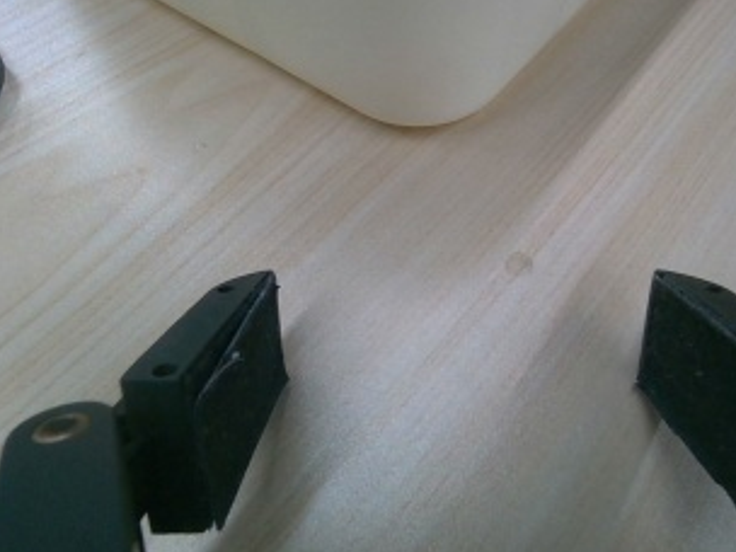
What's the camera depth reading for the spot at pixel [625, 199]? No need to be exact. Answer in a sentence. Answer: Along the camera's viewing axis, the spot at pixel [625, 199] is 12 cm out.
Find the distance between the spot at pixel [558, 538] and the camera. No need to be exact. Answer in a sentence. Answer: Seen from the camera, the spot at pixel [558, 538] lies at a depth of 9 cm.
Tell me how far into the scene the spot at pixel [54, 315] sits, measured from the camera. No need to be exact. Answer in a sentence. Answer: From the lens, the spot at pixel [54, 315] is about 12 cm away.
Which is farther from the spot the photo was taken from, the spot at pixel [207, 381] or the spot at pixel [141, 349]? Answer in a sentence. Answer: Checking the spot at pixel [207, 381] against the spot at pixel [141, 349], the farther from the camera turns out to be the spot at pixel [141, 349].
